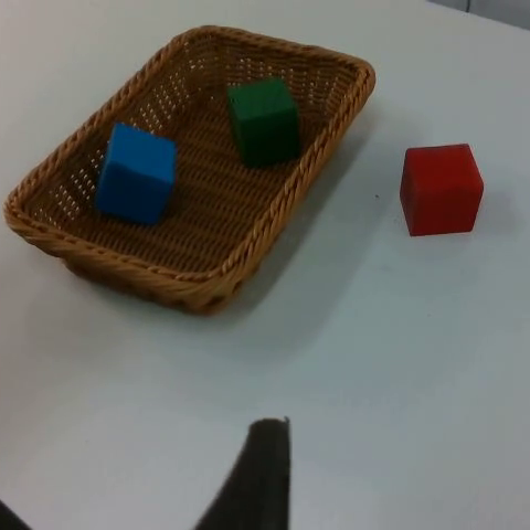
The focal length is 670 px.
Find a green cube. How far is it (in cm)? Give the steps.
Pixel: (262, 105)
Edges: (257, 82), (273, 162)
Span in the image = sqrt((273 - 257)**2 + (162 - 82)**2) = 82 px
True span ~ 6.8 cm
Distance from the camera = focal length * true span / span in the image = 670 * 6.8 / 82 = 55.6 cm
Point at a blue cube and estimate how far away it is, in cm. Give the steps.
Pixel: (137, 177)
Edges: (125, 218), (149, 133)
Span in the image = sqrt((149 - 125)**2 + (218 - 133)**2) = 88 px
True span ~ 6.9 cm
Distance from the camera = focal length * true span / span in the image = 670 * 6.9 / 88 = 52.5 cm
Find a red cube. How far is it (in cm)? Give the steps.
Pixel: (441, 182)
Edges: (438, 147), (444, 233)
Span in the image = sqrt((444 - 438)**2 + (233 - 147)**2) = 86 px
True span ~ 6.7 cm
Distance from the camera = focal length * true span / span in the image = 670 * 6.7 / 86 = 52.2 cm
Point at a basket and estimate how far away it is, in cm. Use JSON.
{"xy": [189, 262], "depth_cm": 51.6}
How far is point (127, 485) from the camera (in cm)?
41.5
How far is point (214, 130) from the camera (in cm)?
62.2
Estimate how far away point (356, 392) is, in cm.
44.7
